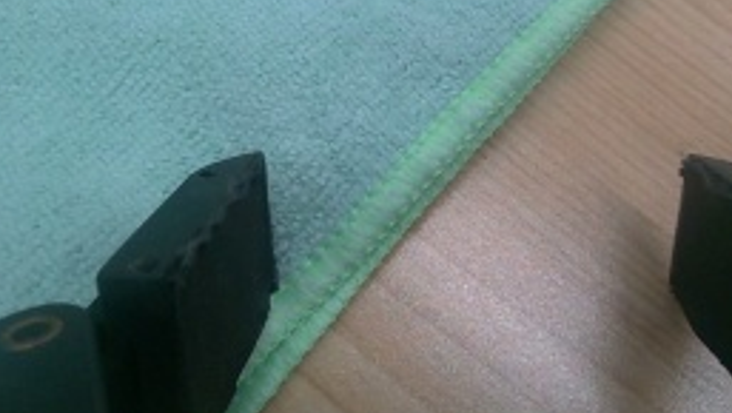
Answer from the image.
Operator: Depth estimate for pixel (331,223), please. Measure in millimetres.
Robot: Around 95 mm.
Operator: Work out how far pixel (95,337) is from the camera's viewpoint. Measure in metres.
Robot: Depth: 0.065 m.
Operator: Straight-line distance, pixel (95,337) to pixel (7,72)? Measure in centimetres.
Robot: 6.5 cm or so.
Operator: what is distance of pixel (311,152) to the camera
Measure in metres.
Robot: 0.099 m from the camera.
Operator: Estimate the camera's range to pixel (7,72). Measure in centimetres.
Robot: 10.9 cm, roughly.
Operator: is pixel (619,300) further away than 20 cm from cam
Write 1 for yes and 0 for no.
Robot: 0
